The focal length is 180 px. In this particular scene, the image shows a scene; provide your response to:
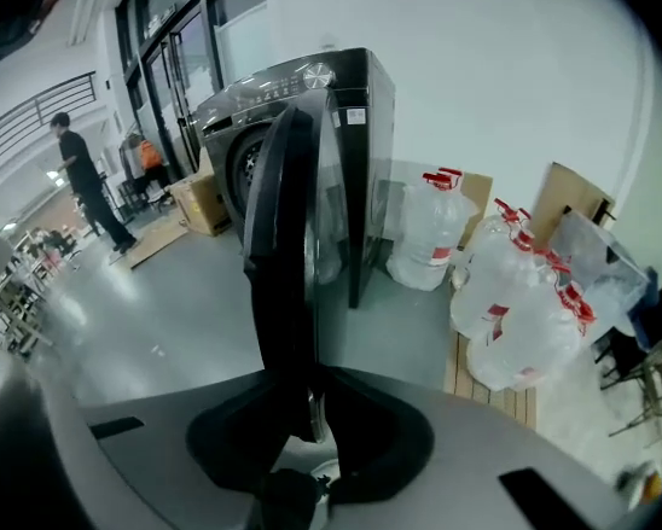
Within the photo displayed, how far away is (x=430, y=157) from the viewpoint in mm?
907

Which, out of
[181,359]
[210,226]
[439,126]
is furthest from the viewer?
[210,226]

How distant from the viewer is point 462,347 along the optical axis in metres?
0.67

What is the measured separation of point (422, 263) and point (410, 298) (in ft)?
0.55

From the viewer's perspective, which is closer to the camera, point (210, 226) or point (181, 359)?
point (181, 359)

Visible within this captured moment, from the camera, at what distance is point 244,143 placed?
459mm

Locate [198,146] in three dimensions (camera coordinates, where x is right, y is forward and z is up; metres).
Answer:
(-1.644, 1.786, 1.547)

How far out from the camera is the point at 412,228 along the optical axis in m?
0.72

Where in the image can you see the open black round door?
[284, 229]

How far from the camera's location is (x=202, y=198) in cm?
113.0

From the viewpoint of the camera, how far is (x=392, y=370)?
0.58m

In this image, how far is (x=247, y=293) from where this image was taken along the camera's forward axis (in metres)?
0.86

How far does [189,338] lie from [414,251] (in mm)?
1084

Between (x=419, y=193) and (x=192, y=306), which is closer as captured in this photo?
(x=419, y=193)

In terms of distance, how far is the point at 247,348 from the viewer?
0.65m

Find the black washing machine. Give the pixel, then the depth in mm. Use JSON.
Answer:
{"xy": [356, 159], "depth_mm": 385}

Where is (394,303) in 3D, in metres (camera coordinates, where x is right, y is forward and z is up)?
(0.283, 0.786, -0.169)

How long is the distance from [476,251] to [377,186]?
0.54 meters

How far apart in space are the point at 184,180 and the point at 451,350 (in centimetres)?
209.6
